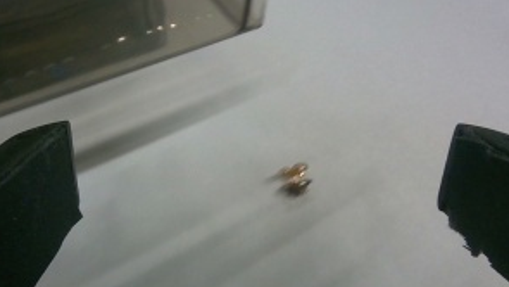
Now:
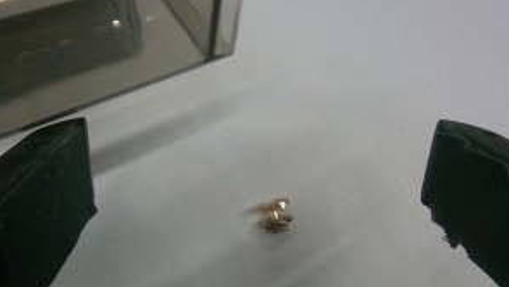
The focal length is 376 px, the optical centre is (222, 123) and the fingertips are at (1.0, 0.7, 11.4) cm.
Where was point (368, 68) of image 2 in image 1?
[373, 59]
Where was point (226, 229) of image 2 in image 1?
[251, 193]
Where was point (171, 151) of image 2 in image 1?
[197, 130]
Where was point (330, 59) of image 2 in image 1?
[339, 50]
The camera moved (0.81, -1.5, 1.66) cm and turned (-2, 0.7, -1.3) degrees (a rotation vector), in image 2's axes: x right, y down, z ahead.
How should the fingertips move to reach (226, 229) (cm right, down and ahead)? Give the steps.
In image 1: (251, 193)
Lens distortion: small
Corrected for the turn = (251, 193) rotated by (2, -0.7, 1.3) degrees = (245, 180)
Disparity in y = 180 - 229 = -49 px
Pixels from centre = 180 - 123 = 57 px
Depth = (focal length * move down - pixels from centre * move ahead) / disparity = (376 * (-1.5) - 57 * 1.66) / (-49) = (-564 - 94.62) / (-49) = -658.62 / (-49) = 13.4 cm
Right of the camera = (x - centre x) * depth / focal length = (226 - 222) * 13.4 / 376 = 0.1 cm
Down from the camera = (y - centre y) * depth / focal length = (229 - 123) * 13.4 / 376 = 3.8 cm
From the fingertips = (right, down, depth) - fingertips = (0.1, 3.8, 13.4) - (1.0, 0.7, 11.4) = (-0.9, 3.1, 2.0) cm
Would closing now pinch that exact spot? no
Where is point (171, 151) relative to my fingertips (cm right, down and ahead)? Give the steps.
In image 1: (197, 130)
Lens distortion: small
Corrected for the turn = (197, 130) rotated by (2, -0.7, 1.3) degrees = (192, 116)
Disparity in y = 116 - 151 = -35 px
Pixels from centre = 116 - 123 = -7 px
Depth = (focal length * move down - pixels from centre * move ahead) / disparity = (376 * (-1.5) - (-7) * 1.66) / (-35) = (-564 - (-11.62)) / (-35) = -552.38 / (-35) = 15.8 cm
Right of the camera = (x - centre x) * depth / focal length = (171 - 222) * 15.8 / 376 = -2.1 cm
Down from the camera = (y - centre y) * depth / focal length = (151 - 123) * 15.8 / 376 = 1.2 cm
From the fingertips = (right, down, depth) - fingertips = (-2.1, 1.2, 15.8) - (1.0, 0.7, 11.4) = (-3.1, 0.5, 4.4) cm
Would closing now pinch that exact spot? no
